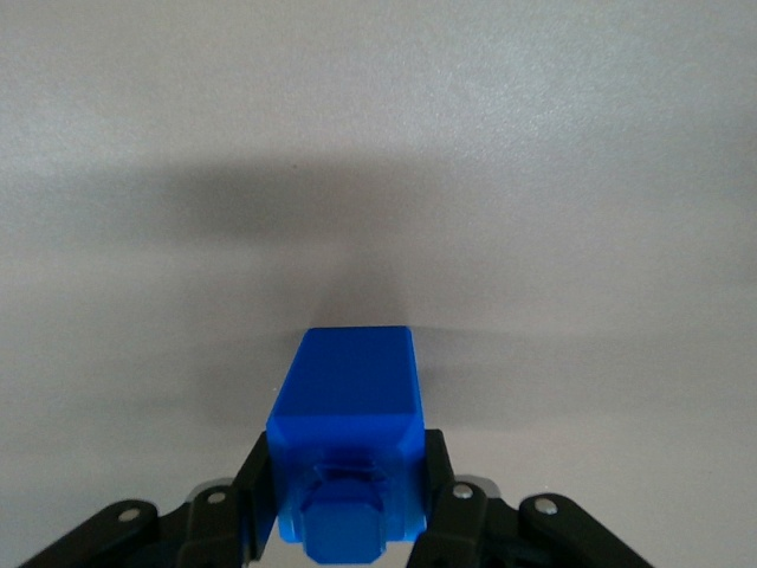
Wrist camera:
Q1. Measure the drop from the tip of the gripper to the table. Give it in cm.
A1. 5.2

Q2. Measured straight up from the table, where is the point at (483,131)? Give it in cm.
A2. 0.0

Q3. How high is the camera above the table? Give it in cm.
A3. 18.4

